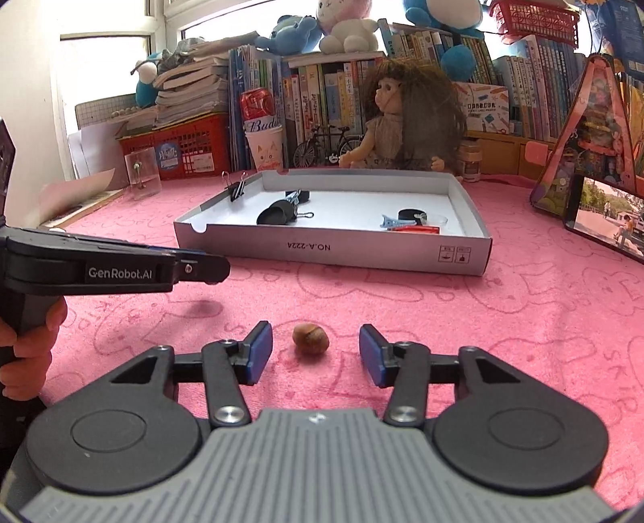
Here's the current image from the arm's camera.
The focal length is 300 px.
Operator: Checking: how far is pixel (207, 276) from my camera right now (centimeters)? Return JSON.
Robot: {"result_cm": 19}
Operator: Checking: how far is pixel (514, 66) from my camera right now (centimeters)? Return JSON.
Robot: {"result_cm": 39}
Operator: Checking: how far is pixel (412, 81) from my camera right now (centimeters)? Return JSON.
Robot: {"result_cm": 39}
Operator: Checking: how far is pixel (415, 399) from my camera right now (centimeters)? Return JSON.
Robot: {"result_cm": 6}
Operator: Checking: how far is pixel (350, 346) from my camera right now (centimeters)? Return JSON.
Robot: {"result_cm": 17}
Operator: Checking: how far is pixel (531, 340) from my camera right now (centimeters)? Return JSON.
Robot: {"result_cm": 15}
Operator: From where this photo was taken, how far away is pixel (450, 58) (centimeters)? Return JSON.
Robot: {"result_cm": 44}
